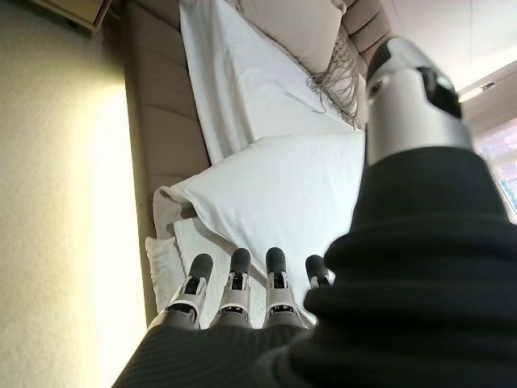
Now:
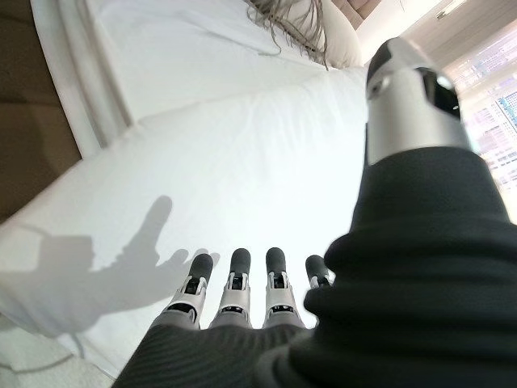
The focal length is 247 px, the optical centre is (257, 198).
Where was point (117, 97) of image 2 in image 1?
[243, 123]
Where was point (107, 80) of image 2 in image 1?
[238, 112]
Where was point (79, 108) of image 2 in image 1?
[212, 125]
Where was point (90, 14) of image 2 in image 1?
[233, 74]
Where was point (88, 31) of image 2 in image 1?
[229, 83]
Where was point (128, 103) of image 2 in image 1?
[251, 128]
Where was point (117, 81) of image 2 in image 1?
[245, 114]
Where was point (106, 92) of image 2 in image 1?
[236, 119]
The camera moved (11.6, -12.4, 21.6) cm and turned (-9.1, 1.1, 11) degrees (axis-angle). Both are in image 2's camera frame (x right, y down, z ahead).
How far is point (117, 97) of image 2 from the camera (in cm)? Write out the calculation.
In image 1: (243, 123)
Lens distortion: small
Corrected for the turn = (243, 123) rotated by (9.1, -1.1, -11) degrees = (218, 83)
Shift in x = 218 − 117 = 101 px
Pixels from centre = 218 − 257 = -39 px
Depth = (focal length × move right − pixels from centre × move ahead) / shift = (247 × 11.6 − (-39) × 21.6) / 101 = (2865.2 − (-842.4)) / 101 = 3707.6 / 101 = 36.7 cm
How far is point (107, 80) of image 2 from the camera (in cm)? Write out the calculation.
In image 1: (238, 112)
Lens distortion: small
Corrected for the turn = (238, 112) rotated by (9.1, -1.1, -11) degrees = (211, 71)
Shift in x = 211 − 107 = 104 px
Pixels from centre = 211 − 257 = -46 px
Depth = (focal length × move right − pixels from centre × move ahead) / shift = (247 × 11.6 − (-46) × 21.6) / 104 = (2865.2 − (-993.6)) / 104 = 3858.8 / 104 = 37.1 cm
